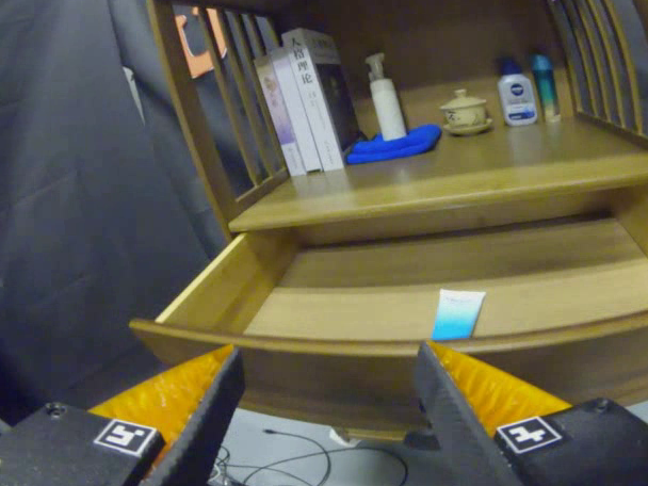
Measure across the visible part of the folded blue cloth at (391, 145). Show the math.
Real size ≈ 15.2 cm
Edges: (348, 154), (439, 137)
Size in pixels = √((439 - 348)² + (154 - 137)²) = 93 px
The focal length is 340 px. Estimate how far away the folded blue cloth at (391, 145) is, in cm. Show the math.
Distance from the camera = focal length · real size / size in pixels = 340 · 15.2 / 93 = 55.6 cm
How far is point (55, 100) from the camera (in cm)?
77.5
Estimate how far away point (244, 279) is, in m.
0.397
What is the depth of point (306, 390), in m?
0.187
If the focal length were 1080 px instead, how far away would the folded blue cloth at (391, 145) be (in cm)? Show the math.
Distance from the camera = focal length · real size / size in pixels = 1080 · 15.2 / 93 = 176.5 cm
